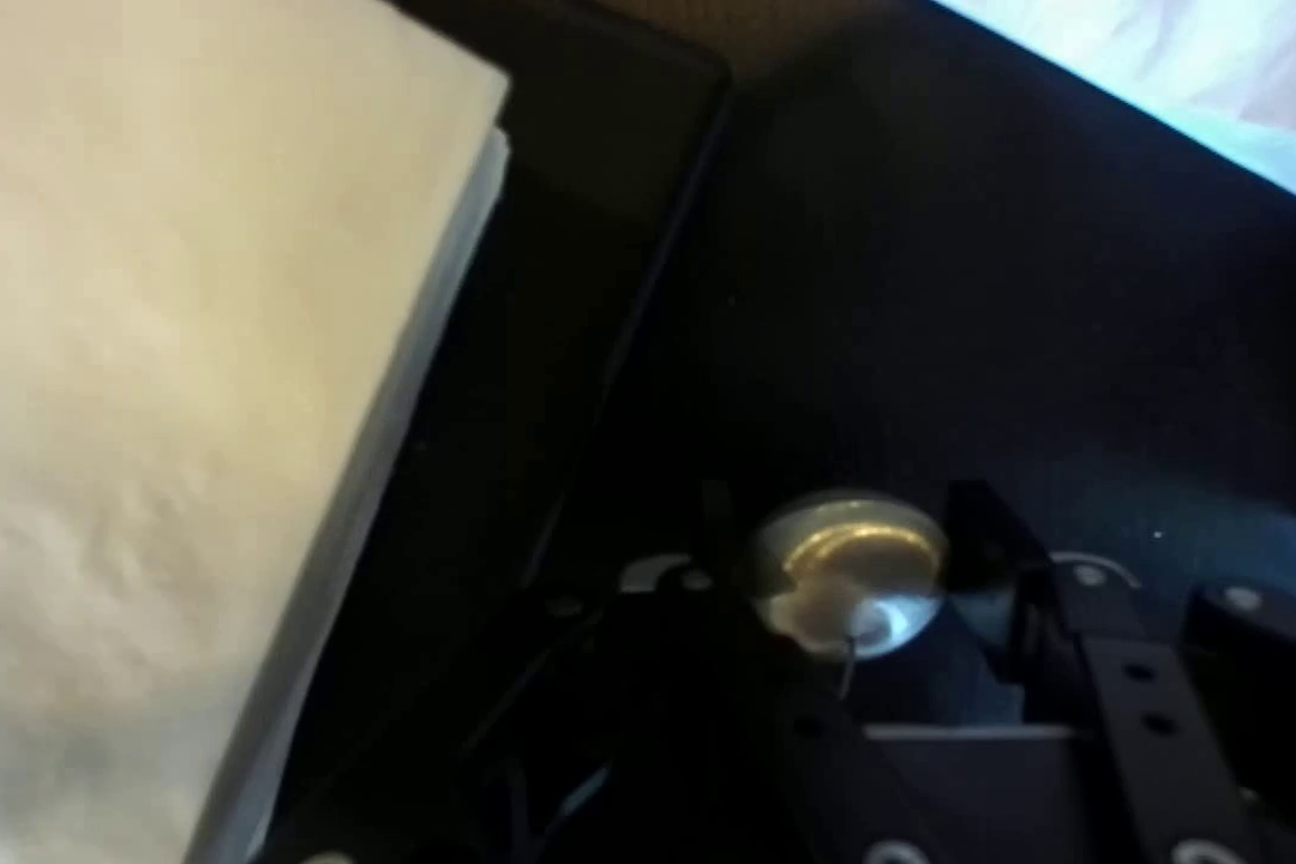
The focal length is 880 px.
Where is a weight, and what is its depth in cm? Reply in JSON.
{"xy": [861, 581], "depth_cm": 15.0}
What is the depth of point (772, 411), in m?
0.194
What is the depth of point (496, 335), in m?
0.146
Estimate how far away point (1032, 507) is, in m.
0.205
